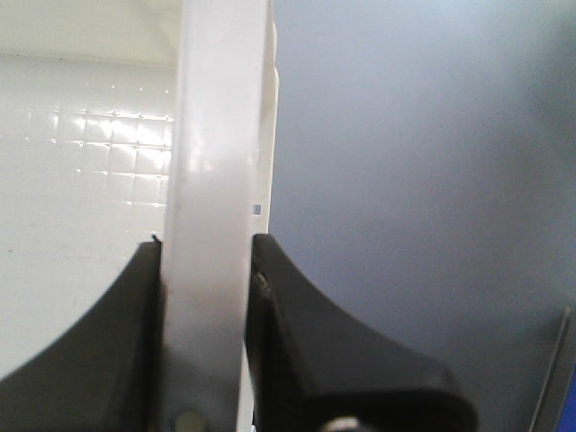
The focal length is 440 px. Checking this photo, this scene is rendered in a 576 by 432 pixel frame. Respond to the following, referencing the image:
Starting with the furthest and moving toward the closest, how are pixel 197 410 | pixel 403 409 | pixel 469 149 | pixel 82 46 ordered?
1. pixel 469 149
2. pixel 82 46
3. pixel 197 410
4. pixel 403 409

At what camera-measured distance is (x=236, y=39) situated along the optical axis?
0.098 metres

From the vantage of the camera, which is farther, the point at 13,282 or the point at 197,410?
the point at 13,282

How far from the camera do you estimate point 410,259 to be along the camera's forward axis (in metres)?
1.041

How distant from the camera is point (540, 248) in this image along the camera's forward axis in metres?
1.101

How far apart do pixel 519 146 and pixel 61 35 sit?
46.40 inches

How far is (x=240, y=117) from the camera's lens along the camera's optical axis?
0.098 meters

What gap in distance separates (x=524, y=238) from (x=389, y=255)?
364 millimetres

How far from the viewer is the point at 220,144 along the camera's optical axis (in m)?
0.097

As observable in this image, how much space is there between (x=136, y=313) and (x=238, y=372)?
24mm

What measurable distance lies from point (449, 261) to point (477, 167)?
0.831 ft

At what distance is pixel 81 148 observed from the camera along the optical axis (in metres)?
0.317

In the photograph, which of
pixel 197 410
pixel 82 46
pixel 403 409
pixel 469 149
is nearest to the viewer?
pixel 403 409

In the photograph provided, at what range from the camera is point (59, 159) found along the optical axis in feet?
1.032

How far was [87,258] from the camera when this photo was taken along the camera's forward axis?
31.8 centimetres

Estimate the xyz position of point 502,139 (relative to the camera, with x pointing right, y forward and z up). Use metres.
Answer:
(0.550, 1.148, 0.155)

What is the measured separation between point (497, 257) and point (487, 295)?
0.097 metres

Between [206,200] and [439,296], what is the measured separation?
3.296ft

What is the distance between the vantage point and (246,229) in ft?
0.314

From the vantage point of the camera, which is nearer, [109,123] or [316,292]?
[316,292]

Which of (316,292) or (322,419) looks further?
(316,292)

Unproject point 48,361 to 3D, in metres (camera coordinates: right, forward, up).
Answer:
(-0.035, 0.066, -0.024)

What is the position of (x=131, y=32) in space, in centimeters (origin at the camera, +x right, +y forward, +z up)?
(-8.9, 25.7, 9.5)
